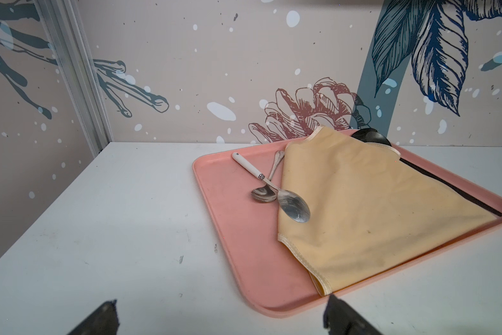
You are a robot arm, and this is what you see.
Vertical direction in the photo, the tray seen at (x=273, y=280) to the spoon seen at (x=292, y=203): up.
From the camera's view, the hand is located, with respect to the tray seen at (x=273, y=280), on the left.
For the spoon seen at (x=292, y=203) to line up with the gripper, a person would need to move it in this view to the left.
